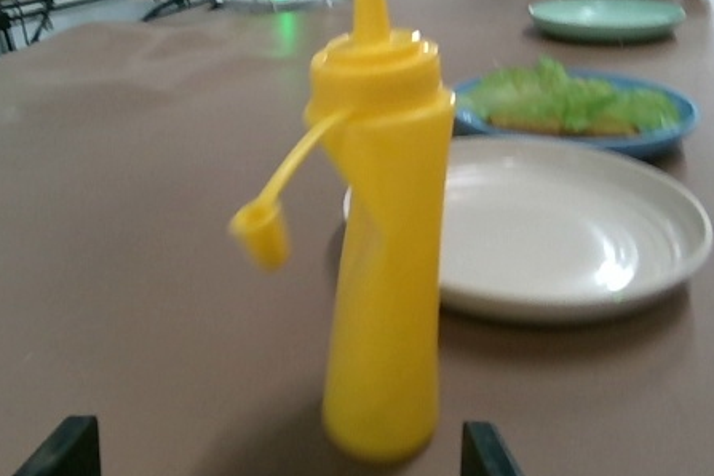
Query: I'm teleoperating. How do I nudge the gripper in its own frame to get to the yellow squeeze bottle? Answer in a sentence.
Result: Expressed in the hand's own frame, the displacement to the yellow squeeze bottle is 1.0 inches right, 3.4 inches up and 0.4 inches forward.
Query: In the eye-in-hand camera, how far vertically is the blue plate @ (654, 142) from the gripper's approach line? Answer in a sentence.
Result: According to the wrist camera, the blue plate sits relative to the claw's center line at 2.9 inches up.
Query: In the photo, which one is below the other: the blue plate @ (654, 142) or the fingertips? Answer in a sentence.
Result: In the photo, the fingertips are below the blue plate @ (654, 142).
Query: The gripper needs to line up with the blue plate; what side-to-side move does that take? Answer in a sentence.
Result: In the left-right direction, the blue plate is displaced from the claw by 9.6 inches right.
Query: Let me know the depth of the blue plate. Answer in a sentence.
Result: Seen from the camera, the blue plate lies at a depth of 16.9 inches.
